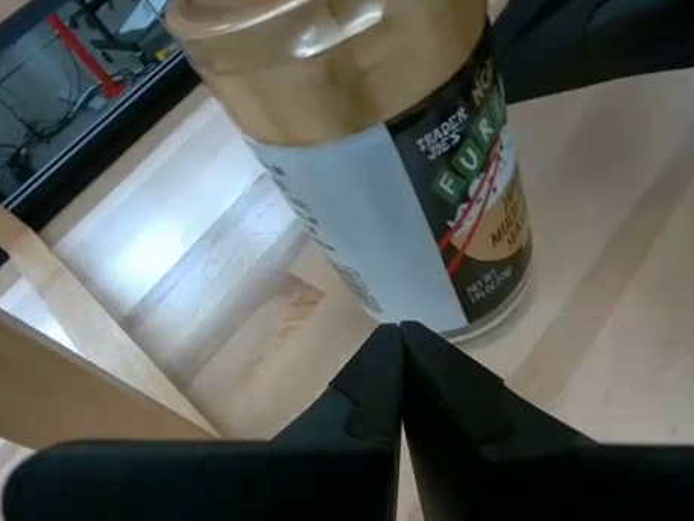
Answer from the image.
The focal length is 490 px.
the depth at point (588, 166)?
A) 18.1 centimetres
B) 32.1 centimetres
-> A
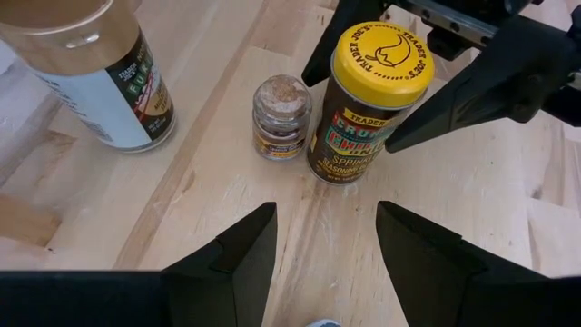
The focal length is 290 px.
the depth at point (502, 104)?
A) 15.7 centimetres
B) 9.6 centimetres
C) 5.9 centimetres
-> A
